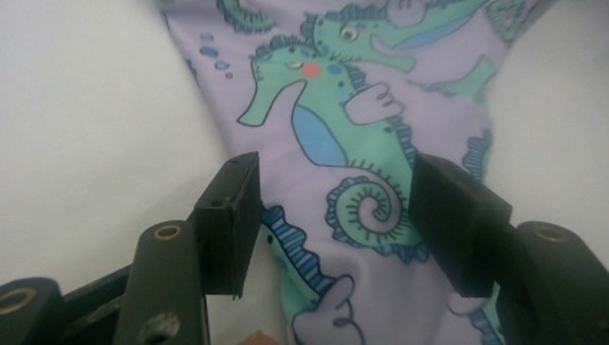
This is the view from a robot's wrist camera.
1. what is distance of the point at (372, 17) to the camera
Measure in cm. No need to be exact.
16 cm from the camera.
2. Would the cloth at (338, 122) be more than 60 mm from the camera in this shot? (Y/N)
Y
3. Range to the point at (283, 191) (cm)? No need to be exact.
It's about 10 cm away.
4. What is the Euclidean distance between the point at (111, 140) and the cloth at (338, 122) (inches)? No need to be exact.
About 4 in.
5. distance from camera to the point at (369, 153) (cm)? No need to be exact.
Roughly 11 cm from the viewpoint.
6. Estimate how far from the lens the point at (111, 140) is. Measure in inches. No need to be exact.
The depth is 5 in.
